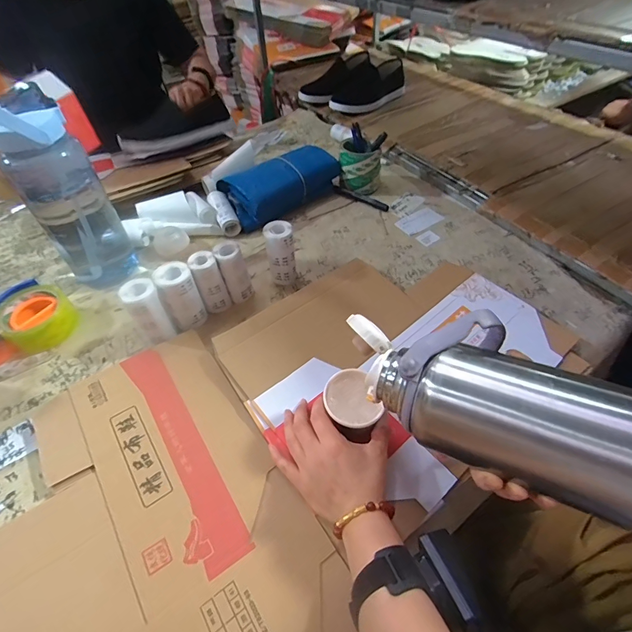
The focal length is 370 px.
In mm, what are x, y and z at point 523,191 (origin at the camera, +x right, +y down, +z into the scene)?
(529, -317, 949)

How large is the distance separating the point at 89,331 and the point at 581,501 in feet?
2.138

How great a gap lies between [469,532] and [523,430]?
0.371 m

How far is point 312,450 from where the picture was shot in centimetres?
39.9

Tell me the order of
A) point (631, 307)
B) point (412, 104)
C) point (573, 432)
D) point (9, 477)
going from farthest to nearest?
1. point (412, 104)
2. point (631, 307)
3. point (9, 477)
4. point (573, 432)

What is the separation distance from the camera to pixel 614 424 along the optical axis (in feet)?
0.878

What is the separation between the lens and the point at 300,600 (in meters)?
0.357

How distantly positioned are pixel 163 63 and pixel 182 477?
1279mm

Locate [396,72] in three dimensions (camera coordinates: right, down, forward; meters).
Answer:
(0.258, -0.780, 1.192)

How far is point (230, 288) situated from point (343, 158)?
0.399m

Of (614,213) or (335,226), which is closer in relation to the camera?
(335,226)

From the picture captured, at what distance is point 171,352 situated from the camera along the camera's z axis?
534 mm

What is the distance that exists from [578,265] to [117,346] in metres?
0.788

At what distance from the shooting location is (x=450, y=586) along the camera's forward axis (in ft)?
1.007

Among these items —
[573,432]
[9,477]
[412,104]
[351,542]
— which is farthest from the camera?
[412,104]

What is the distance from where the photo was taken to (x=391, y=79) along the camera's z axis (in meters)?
1.218

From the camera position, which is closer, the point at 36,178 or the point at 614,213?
the point at 36,178

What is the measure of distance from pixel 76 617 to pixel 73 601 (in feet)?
0.048

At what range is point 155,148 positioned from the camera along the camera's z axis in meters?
0.989

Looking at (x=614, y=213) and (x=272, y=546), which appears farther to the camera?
(x=614, y=213)

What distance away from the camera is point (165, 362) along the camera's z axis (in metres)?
0.524

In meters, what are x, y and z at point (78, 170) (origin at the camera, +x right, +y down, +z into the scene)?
(-0.357, -0.219, 0.560)

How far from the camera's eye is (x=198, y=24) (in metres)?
2.210
